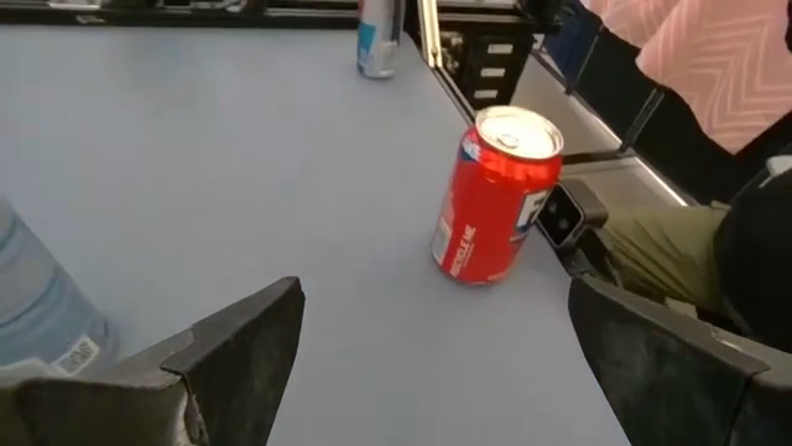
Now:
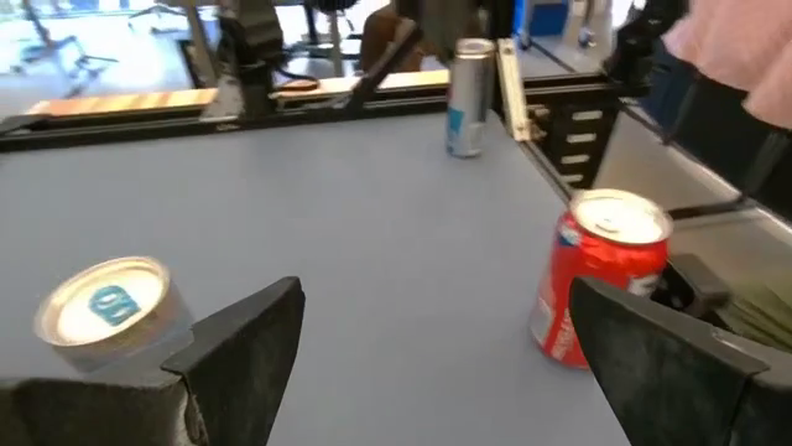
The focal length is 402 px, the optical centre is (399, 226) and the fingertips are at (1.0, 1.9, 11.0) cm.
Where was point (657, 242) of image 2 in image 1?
[552, 157]
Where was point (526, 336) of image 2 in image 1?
[427, 256]
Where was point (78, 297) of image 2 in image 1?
out of view
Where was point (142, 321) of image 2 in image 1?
out of view
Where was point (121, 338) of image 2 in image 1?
out of view
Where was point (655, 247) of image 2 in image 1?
[549, 162]
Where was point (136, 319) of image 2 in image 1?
out of view
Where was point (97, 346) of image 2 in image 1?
out of view
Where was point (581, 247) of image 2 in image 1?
[481, 161]
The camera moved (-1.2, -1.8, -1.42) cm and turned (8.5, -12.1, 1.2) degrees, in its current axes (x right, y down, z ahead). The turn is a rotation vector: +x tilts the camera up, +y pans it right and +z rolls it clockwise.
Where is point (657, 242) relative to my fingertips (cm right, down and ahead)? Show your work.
Same point in image 1: (552, 157)
Lens distortion: small
Without the rotation = (552, 157) rotated by (-8.5, 12.1, -1.2) degrees = (655, 209)
Shift in y = 209 - 242 = -33 px
Pixels from centre = 209 - 226 = -17 px
Depth = (focal length · move down - pixels from centre · move ahead) / shift = (402 · (-1.8) - (-17) · (-1.42)) / (-33) = (-723.6 - 24.14) / (-33) = -747.74 / (-33) = 22.7 cm
Right of the camera = (x - centre x) · depth / focal length = (657 - 399) · 22.7 / 402 = 14.6 cm
Down from the camera = (y - centre y) · depth / focal length = (242 - 226) · 22.7 / 402 = 0.9 cm
Offset = (right, down, depth) - fingertips = (14.6, 0.9, 22.7) - (1.0, 1.9, 11.0) = (13.6, -1.0, 11.7) cm
Would the fingertips close on that exact spot? no
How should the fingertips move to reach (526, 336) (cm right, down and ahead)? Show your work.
Same point in image 1: (427, 256)
Lens distortion: small
Without the rotation = (427, 256) rotated by (-8.5, 12.1, -1.2) degrees = (518, 318)
Shift in y = 318 - 336 = -18 px
Pixels from centre = 318 - 226 = 92 px
Depth = (focal length · move down - pixels from centre · move ahead) / shift = (402 · (-1.8) - 92 · (-1.42)) / (-18) = (-723.6 - (-130.64)) / (-18) = -592.96 / (-18) = 32.9 cm
Right of the camera = (x - centre x) · depth / focal length = (526 - 399) · 32.9 / 402 = 10.4 cm
Down from the camera = (y - centre y) · depth / focal length = (336 - 226) · 32.9 / 402 = 9.0 cm
Offset = (right, down, depth) - fingertips = (10.4, 9.0, 32.9) - (1.0, 1.9, 11.0) = (9.4, 7.1, 21.9) cm
Would the fingertips close on that exact spot? no
